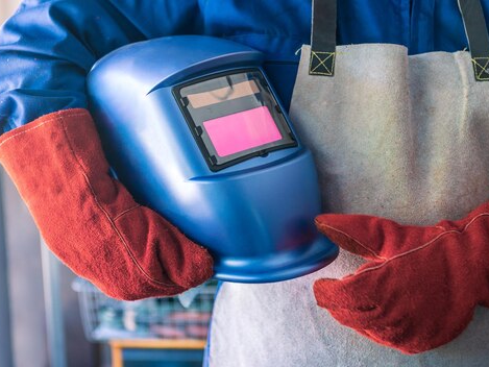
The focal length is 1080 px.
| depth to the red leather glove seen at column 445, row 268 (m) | 1.210 |
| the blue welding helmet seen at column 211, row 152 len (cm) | 32.3 |
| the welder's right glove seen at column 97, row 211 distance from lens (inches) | 46.4 |
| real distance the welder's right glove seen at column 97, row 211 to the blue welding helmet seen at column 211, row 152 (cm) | 13.9 |
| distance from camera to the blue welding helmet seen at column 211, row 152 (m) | 1.183 |
